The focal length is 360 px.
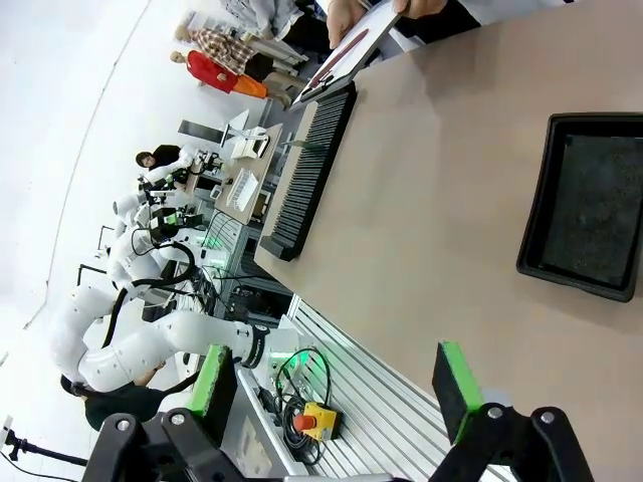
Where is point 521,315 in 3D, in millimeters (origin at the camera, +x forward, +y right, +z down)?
(353, 220, 75)

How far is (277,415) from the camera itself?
1.023 metres

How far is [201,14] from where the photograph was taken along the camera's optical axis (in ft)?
13.469

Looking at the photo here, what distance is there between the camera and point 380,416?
701 millimetres

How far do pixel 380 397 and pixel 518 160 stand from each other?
1.801ft

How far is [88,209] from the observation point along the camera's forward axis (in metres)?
4.299

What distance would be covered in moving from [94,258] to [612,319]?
219.03 inches

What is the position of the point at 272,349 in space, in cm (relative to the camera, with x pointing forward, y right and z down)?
(98.7, -14.2, 28.7)

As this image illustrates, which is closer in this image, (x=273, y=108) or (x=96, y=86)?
(x=96, y=86)

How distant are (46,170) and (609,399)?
18.059ft

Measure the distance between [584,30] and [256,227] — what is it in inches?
72.71

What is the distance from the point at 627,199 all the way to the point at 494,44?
1.186ft

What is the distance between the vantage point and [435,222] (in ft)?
1.695

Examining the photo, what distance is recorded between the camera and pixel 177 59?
13.202ft

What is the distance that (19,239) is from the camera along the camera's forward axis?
3.816m

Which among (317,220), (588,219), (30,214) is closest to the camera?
(588,219)

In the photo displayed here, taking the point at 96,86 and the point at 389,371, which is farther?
the point at 96,86

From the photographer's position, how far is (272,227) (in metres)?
1.081

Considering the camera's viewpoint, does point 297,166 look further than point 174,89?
No

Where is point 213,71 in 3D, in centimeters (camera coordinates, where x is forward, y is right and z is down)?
(383.5, -131.0, -211.2)

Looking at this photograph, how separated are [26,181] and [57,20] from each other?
225.5 centimetres

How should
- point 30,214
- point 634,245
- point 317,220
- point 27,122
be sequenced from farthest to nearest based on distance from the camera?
point 30,214, point 27,122, point 317,220, point 634,245

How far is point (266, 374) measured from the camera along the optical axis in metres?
0.991
